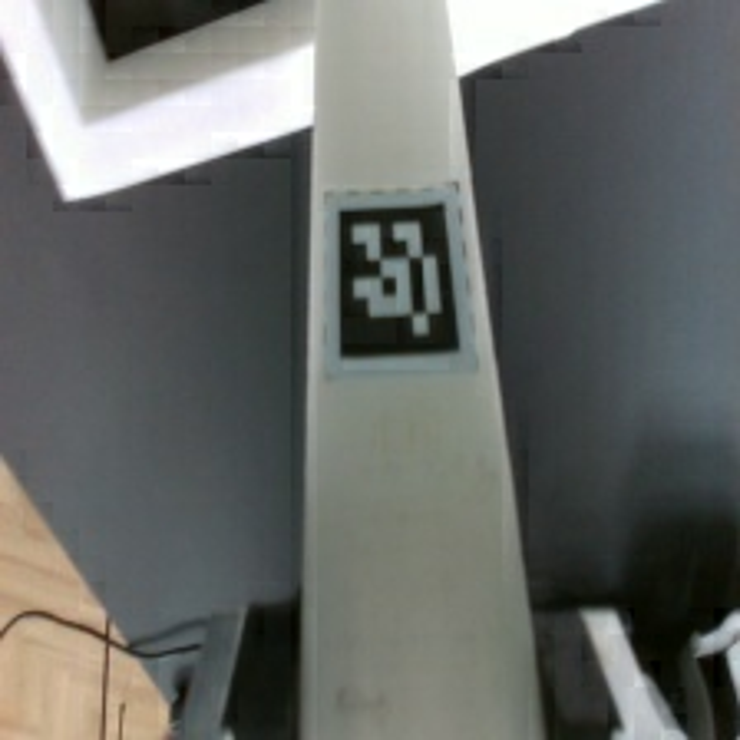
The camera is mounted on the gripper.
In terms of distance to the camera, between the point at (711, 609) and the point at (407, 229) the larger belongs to the point at (711, 609).
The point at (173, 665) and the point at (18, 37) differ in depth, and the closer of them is the point at (18, 37).
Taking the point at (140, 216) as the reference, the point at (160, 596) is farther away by 16.1cm.
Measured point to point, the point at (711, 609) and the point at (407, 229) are 49.7cm apart.
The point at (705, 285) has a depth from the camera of 30.7cm.
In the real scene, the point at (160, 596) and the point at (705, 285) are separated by 41.9cm, point to point.
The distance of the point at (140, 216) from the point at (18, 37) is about 8.1cm.
